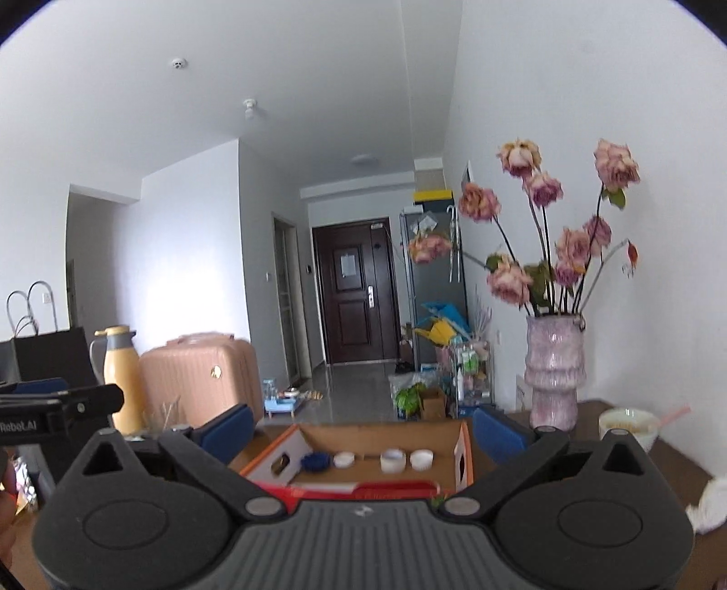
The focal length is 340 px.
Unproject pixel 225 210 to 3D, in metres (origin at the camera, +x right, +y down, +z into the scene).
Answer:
(-1.305, -1.100, 2.841)

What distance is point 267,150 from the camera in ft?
10.348

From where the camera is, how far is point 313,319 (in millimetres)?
4856

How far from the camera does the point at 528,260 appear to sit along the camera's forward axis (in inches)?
49.87

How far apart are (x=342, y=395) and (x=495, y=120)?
2976mm

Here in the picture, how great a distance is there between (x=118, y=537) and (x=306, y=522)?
0.035m

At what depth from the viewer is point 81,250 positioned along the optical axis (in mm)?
3178

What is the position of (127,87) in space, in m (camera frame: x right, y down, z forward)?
(-1.668, -1.694, 1.458)

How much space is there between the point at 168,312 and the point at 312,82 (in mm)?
2534

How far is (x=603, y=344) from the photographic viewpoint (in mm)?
704

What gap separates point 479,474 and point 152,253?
11.954ft

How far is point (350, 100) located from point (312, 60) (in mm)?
657

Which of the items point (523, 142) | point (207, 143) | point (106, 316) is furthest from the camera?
point (106, 316)

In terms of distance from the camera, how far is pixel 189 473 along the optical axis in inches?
2.52

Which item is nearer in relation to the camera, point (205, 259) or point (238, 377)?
point (238, 377)

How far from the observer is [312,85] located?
206.5 centimetres

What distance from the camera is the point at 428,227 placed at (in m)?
3.081

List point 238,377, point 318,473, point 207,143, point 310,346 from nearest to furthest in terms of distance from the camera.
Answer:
point 318,473, point 238,377, point 207,143, point 310,346

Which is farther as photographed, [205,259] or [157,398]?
[205,259]

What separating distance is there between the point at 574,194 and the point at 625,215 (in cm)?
26.1

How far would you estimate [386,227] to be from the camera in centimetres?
482.3

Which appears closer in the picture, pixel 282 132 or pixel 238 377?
pixel 238 377

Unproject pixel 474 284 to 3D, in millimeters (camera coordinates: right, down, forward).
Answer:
(894, -354, 2639)
